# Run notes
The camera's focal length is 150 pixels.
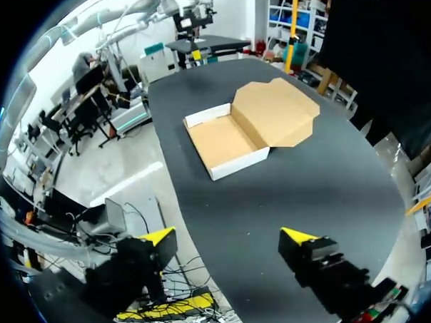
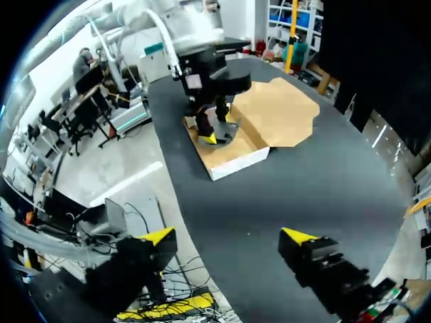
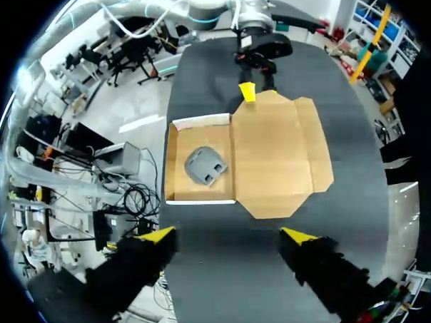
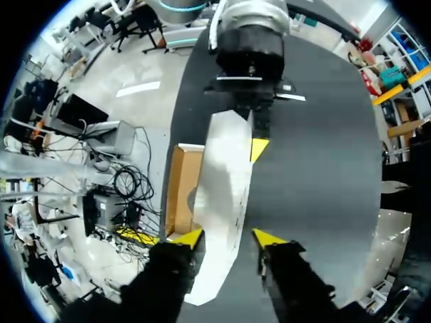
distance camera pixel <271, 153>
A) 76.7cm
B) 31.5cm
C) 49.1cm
B
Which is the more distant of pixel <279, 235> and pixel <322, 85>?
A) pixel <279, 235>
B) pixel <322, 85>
B
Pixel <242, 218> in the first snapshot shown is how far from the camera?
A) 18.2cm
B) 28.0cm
B
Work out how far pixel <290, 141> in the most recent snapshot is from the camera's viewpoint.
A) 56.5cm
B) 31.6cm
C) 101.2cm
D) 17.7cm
B
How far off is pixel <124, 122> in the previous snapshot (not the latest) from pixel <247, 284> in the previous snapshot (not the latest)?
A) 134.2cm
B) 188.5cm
B
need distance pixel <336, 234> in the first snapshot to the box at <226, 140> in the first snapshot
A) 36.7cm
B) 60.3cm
A
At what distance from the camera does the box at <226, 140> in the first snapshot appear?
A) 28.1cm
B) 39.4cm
B
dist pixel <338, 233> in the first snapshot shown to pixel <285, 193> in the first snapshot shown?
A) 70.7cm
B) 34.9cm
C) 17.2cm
C
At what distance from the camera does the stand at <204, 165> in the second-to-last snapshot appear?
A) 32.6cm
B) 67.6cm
A
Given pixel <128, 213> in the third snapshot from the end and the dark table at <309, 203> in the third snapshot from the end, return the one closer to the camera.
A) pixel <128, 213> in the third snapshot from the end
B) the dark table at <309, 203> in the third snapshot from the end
B
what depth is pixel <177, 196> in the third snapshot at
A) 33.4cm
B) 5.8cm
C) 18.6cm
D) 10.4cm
A
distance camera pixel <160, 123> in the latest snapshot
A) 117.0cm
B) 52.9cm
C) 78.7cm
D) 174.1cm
A
